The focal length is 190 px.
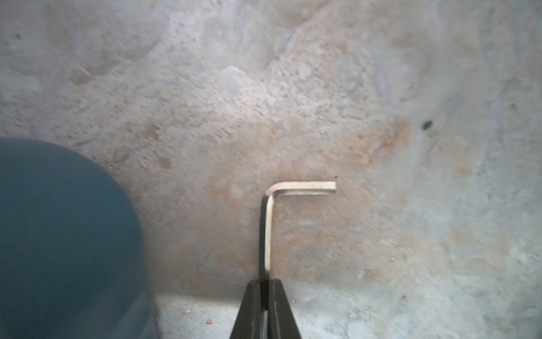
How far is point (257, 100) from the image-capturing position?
80 mm

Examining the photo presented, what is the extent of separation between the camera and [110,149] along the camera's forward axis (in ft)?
0.271

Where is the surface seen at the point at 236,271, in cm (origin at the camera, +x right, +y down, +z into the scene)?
(-1.7, 4.7, 9.3)

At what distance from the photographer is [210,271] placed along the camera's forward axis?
92 mm

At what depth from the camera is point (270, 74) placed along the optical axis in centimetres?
7.9

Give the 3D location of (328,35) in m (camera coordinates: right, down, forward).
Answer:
(0.022, -0.048, 0.077)

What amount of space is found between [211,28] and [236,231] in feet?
0.263

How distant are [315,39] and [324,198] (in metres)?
0.061

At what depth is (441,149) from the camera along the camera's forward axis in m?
0.085

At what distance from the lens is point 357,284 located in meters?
0.095

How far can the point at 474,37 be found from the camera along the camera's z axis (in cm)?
7.8

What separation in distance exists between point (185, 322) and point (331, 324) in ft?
0.253

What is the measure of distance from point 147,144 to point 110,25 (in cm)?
4.4

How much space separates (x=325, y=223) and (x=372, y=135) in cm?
4.1

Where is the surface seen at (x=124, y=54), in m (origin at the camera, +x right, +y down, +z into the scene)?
(-0.060, -0.043, 0.077)

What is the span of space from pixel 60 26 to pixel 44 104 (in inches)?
1.21

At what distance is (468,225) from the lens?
0.091 meters

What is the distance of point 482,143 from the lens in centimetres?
8.4
